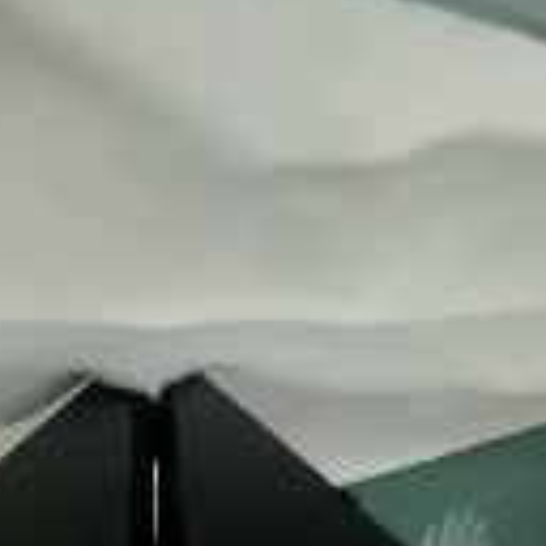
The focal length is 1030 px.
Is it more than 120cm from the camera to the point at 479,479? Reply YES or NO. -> NO
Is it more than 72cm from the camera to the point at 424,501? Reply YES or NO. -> NO
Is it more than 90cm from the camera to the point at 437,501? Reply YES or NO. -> NO
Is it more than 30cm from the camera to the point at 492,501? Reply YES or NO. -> YES
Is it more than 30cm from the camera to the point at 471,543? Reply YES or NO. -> YES
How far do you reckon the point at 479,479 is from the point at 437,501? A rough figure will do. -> Approx. 0.04m
